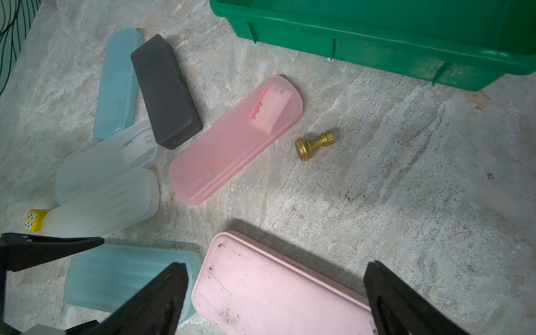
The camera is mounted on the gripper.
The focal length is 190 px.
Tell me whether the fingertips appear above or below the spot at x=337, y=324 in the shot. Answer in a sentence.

The fingertips appear above the spot at x=337, y=324 in the shot.

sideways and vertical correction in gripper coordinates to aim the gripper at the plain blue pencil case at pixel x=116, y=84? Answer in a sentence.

The in-plane displacement from the gripper axis to the plain blue pencil case at pixel x=116, y=84 amounts to 28.5 cm to the left and 5.9 cm up.

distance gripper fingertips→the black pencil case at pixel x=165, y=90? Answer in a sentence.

The black pencil case at pixel x=165, y=90 sits 30.3 cm from the gripper's fingertips.

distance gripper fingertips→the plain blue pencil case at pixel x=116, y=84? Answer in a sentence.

The plain blue pencil case at pixel x=116, y=84 sits 41.8 cm from the gripper's fingertips.

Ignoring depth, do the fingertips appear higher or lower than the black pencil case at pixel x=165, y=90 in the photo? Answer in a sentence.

In the photo, the fingertips appear lower than the black pencil case at pixel x=165, y=90.

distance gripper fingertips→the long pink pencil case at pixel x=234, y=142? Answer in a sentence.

The long pink pencil case at pixel x=234, y=142 sits 18.5 cm from the gripper's fingertips.

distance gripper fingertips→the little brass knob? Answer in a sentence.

The little brass knob sits 16.1 cm from the gripper's fingertips.

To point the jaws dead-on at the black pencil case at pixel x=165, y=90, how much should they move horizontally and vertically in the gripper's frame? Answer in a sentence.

The sideways and vertical offset from the gripper's axis to the black pencil case at pixel x=165, y=90 is 16.8 cm to the left and 5.5 cm up.

